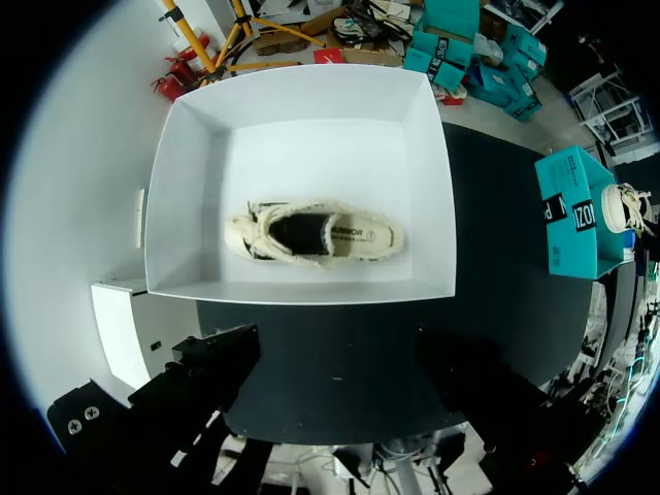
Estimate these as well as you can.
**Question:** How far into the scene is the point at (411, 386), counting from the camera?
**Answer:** 34.6 centimeters

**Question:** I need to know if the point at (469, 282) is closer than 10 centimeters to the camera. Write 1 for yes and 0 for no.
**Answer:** 0

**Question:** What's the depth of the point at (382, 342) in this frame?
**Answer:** 34.5 centimeters

